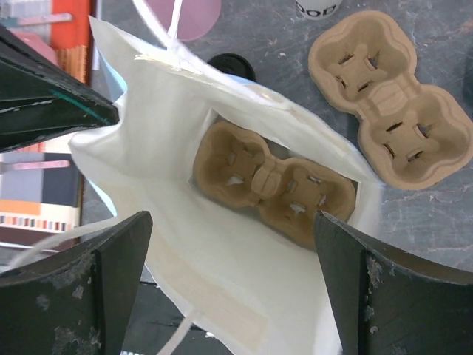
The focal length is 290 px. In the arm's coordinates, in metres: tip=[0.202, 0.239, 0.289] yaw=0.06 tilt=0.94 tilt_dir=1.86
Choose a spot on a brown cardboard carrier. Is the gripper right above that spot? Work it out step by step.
Brown cardboard carrier: at (416, 132)
Going straight down, the gripper lands at: (287, 200)
Offset right in the picture ≈ 0.159 m
Offset up in the picture ≈ 0.084 m
Picture right, in the arm's axes = (cos(yaw), sin(yaw)) = (cos(0.06), sin(0.06)) = (0.998, 0.060)
Picture up, in the arm's axes = (-sin(yaw), cos(yaw)) = (-0.060, 0.998)
Move = offset right × picture right + offset up × picture up = 0.159 × (0.998, 0.060) + 0.084 × (-0.060, 0.998) = (0.154, 0.093) m
New position = tip + move = (0.202, 0.239) + (0.154, 0.093) = (0.356, 0.332) m
Length of the move = √(0.154² + 0.093²) = 0.180 m
Lined up (within 0.02 m)? 0.180 ≥ 0.02, so no
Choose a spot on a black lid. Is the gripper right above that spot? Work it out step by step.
Black lid: at (230, 63)
Going straight down, the gripper lands at: (287, 200)
Offset right in the picture ≈ -0.077 m
Offset up in the picture ≈ 0.197 m
Picture right, in the arm's axes = (cos(yaw), sin(yaw)) = (cos(0.06), sin(0.06)) = (0.998, 0.060)
Picture up, in the arm's axes = (-sin(yaw), cos(yaw)) = (-0.060, 0.998)
Move = offset right × picture right + offset up × picture up = -0.077 × (0.998, 0.060) + 0.197 × (-0.060, 0.998) = (-0.089, 0.192) m
New position = tip + move = (0.202, 0.239) + (-0.089, 0.192) = (0.113, 0.431) m
Length of the move = √((-0.089)² + 0.192²) = 0.212 m
Lined up (within 0.02 m)? 0.212 ≥ 0.02, so no
